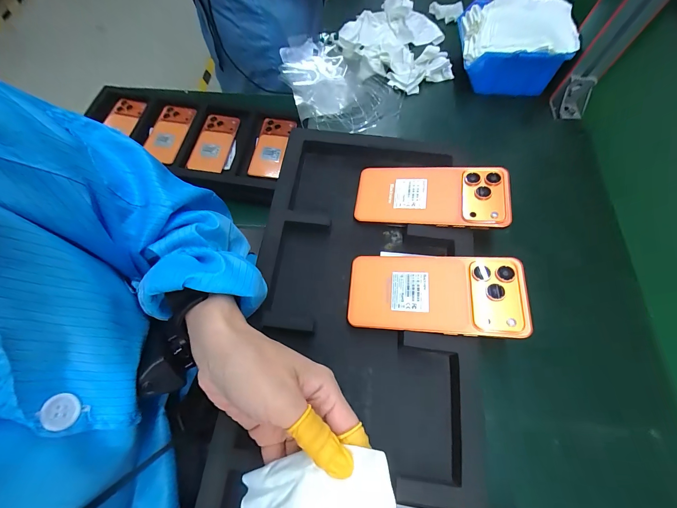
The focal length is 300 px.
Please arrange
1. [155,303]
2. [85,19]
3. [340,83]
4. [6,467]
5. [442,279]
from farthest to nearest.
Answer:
[85,19] → [340,83] → [442,279] → [155,303] → [6,467]

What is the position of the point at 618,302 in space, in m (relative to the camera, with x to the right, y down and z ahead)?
(0.310, 0.053, 0.328)

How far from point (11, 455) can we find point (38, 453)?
0.039ft

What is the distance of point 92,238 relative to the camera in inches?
8.08

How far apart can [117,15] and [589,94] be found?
146.8 cm

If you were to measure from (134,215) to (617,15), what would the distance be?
0.55 meters

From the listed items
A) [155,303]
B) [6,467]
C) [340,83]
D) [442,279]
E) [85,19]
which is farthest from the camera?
[85,19]

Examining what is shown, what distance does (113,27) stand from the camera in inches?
43.40

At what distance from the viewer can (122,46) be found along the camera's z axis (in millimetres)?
1152

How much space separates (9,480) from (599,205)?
570mm

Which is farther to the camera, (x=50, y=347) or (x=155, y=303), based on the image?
(x=155, y=303)

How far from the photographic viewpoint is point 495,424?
0.26 metres

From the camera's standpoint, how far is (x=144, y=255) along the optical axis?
260 millimetres

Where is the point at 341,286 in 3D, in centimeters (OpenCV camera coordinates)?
(0.3, 3.5, 31.8)

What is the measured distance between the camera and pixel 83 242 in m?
0.20

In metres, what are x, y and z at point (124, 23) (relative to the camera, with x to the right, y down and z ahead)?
(-0.778, -0.838, 1.076)

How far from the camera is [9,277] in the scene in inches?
6.38

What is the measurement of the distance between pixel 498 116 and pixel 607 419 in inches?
15.33

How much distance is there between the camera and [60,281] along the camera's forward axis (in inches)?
7.00

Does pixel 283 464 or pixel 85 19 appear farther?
pixel 85 19

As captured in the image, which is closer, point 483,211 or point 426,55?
point 483,211

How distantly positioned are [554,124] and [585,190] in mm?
108

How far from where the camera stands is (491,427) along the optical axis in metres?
0.26
